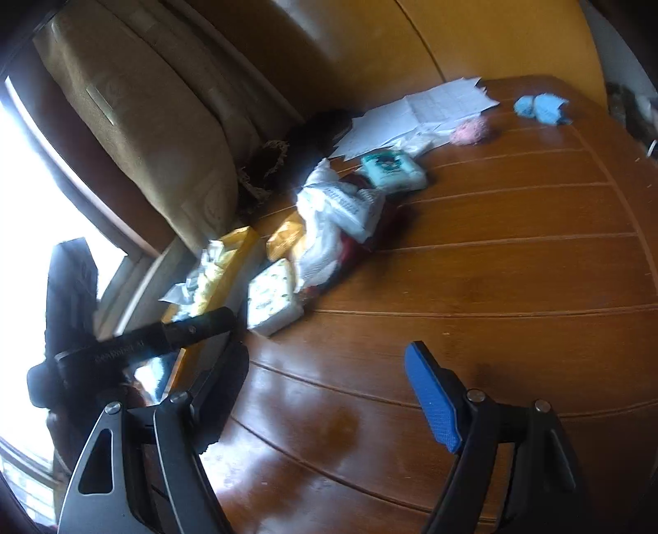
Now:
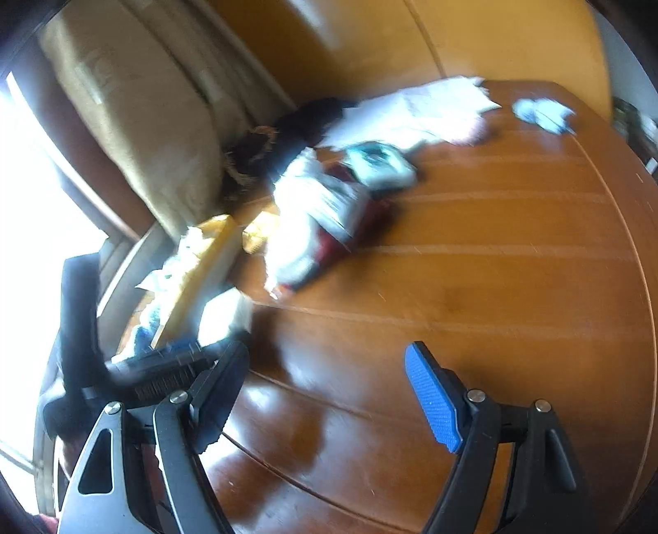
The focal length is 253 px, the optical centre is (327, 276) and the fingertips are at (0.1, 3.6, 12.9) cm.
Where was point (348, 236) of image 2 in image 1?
[368, 238]
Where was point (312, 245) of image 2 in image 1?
[336, 249]
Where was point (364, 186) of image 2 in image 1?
[380, 190]
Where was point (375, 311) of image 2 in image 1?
[399, 306]
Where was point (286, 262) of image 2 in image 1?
[312, 266]
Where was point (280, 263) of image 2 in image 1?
[307, 268]
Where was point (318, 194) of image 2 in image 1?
[338, 200]
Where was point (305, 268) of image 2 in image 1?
[331, 271]
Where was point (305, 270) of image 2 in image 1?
[331, 273]
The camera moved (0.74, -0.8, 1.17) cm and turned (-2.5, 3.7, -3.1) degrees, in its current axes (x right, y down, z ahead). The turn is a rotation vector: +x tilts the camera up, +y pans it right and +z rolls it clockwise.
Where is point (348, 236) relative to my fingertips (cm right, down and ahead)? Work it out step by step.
In image 1: (368, 238)
Lens distortion: small
Without the rotation = (368, 238) rotated by (2.5, -3.7, 3.1) degrees = (354, 229)
Parallax in y = 229 - 236 = -7 px, too small to triangulate
Depth ≈ 20.2 cm
Right of the camera = (x - centre x) * depth / focal length = (348 - 327) * 20.2 / 253 = 1.7 cm
Down from the camera = (y - centre y) * depth / focal length = (236 - 276) * 20.2 / 253 = -3.2 cm
Offset = (right, down, depth) - fingertips = (1.7, -3.2, 20.2) - (0.1, 3.6, 12.9) = (1.6, -6.8, 7.3) cm
Between the fingers? no
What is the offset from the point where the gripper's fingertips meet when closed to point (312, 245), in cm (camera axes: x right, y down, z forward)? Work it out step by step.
In image 1: (336, 249)
Lens distortion: small
Without the rotation = (336, 249) rotated by (2.5, -3.7, 3.1) degrees = (321, 238)
Parallax in x = 321 - 312 = 9 px, too small to triangulate
Depth ≈ 19.7 cm
Right of the camera = (x - centre x) * depth / focal length = (312 - 327) * 19.7 / 253 = -1.2 cm
Down from the camera = (y - centre y) * depth / focal length = (245 - 276) * 19.7 / 253 = -2.4 cm
Offset = (right, down, depth) - fingertips = (-1.2, -2.4, 19.7) - (0.1, 3.6, 12.9) = (-1.3, -6.0, 6.8) cm
Between the fingers? no
